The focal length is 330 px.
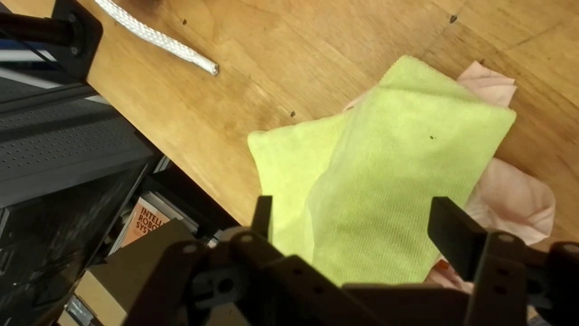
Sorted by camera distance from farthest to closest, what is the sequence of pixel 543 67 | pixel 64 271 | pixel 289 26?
1. pixel 64 271
2. pixel 289 26
3. pixel 543 67

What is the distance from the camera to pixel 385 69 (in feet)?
1.004

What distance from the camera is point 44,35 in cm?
39.8

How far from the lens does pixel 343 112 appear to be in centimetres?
32.9

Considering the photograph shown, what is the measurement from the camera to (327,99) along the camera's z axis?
0.333 meters

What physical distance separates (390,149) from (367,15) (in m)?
0.137

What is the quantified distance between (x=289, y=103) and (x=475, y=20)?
179 mm

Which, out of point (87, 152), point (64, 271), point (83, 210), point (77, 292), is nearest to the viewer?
point (77, 292)

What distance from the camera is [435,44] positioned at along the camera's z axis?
286 mm

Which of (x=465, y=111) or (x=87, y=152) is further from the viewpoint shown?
(x=87, y=152)

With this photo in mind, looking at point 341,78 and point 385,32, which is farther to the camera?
point 341,78

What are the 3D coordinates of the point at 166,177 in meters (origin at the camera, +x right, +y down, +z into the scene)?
(-0.384, 0.038, 1.023)

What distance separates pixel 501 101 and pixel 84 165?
1.284m

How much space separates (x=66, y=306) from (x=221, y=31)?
0.694 metres

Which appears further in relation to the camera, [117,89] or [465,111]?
[117,89]

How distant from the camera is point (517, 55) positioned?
0.266 m

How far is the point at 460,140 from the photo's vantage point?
23.1cm

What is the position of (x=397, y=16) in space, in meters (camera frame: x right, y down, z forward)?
(0.093, -0.130, 0.291)

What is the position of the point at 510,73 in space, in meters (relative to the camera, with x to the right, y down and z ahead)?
(0.180, -0.075, 0.272)

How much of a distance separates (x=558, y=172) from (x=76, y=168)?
1294 millimetres

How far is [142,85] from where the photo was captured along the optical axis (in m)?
0.416

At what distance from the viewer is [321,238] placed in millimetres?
240

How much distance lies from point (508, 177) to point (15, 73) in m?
1.424
